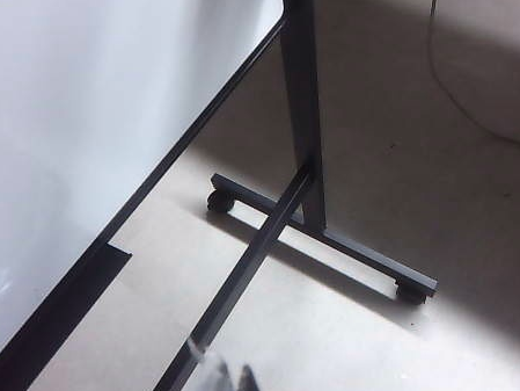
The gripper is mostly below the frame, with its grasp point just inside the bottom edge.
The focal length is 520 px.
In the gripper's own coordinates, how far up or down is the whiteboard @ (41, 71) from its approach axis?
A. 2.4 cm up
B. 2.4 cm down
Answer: B
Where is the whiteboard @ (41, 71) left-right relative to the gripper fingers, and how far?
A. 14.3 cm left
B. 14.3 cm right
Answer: A
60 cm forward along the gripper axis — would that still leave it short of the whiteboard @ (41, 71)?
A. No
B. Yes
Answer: A
